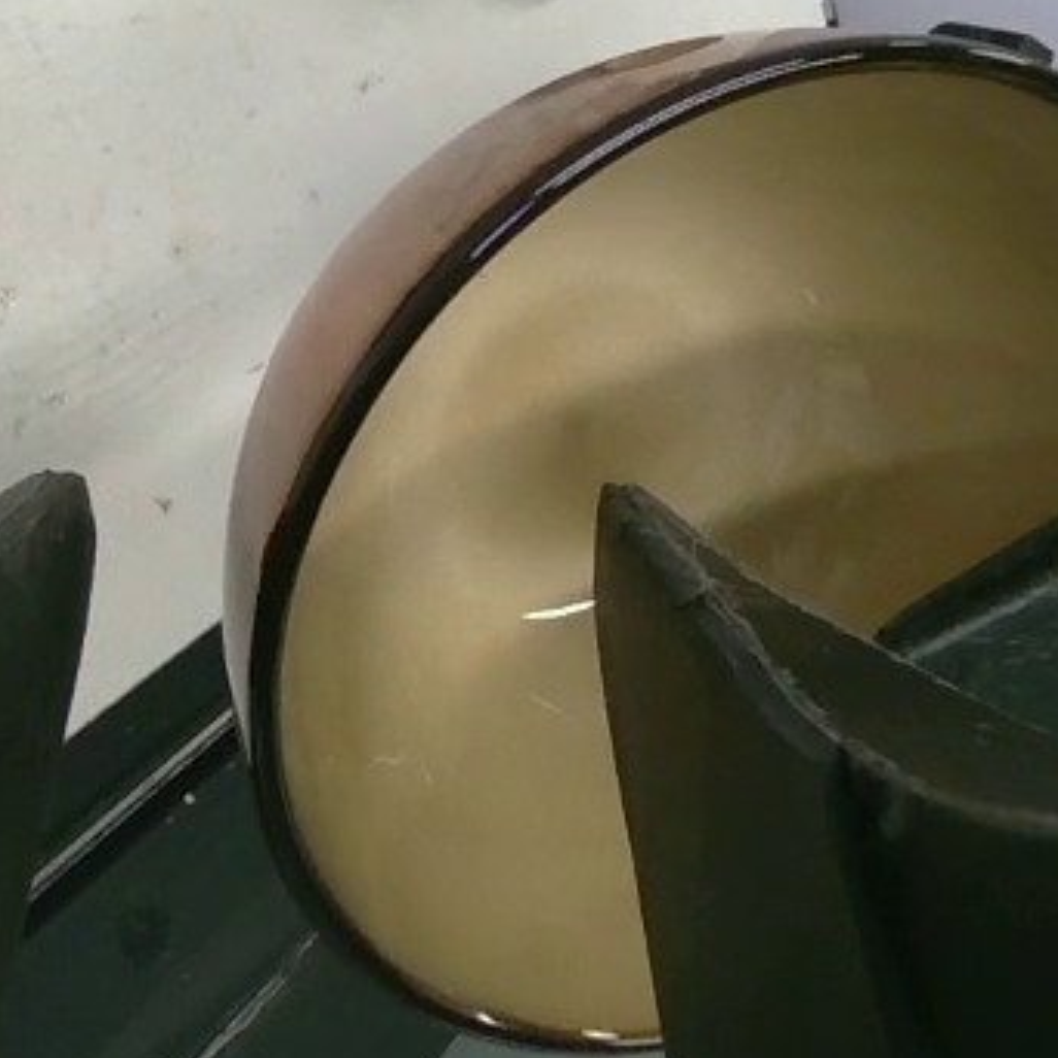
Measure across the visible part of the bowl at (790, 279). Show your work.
True span ≈ 12.1 cm
Opposite edges: (287, 879), (1019, 56)
Apparent span = √((1019 − 287)² + (879 − 56)²) = 1101 px
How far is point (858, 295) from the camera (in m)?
0.188
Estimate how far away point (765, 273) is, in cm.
18.8
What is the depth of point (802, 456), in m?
0.202
